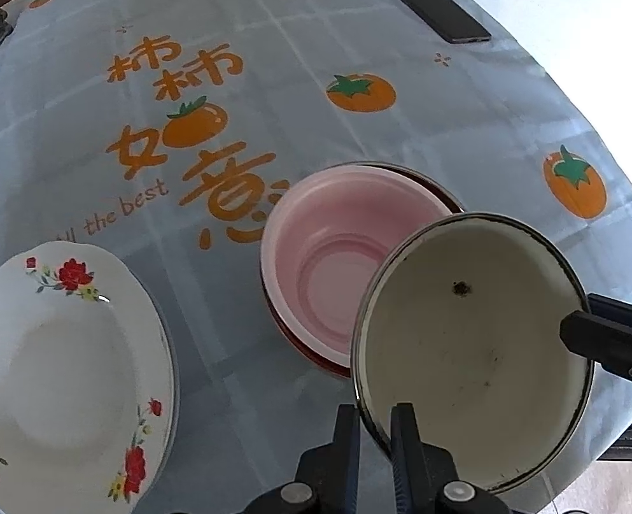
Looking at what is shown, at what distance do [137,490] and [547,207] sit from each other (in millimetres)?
376

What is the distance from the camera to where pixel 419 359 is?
16.2 cm

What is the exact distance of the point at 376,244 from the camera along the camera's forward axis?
0.253m

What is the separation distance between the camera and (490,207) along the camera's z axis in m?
0.299

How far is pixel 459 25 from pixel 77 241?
464mm

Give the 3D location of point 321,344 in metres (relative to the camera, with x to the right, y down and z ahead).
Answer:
(0.002, 0.040, 0.176)

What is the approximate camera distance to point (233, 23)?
1.214 feet

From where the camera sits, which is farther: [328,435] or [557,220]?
[557,220]

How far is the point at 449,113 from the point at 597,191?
176mm

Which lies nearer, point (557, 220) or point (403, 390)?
point (403, 390)

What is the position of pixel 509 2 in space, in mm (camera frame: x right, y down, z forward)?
(827, -1238, 1387)

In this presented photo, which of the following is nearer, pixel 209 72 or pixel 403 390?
pixel 403 390

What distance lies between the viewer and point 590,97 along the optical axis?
118.2 centimetres

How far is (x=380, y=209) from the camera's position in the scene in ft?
0.780

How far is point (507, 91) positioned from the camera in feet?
1.203

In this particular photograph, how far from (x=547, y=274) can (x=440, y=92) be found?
0.878 feet

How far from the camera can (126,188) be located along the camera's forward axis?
280mm
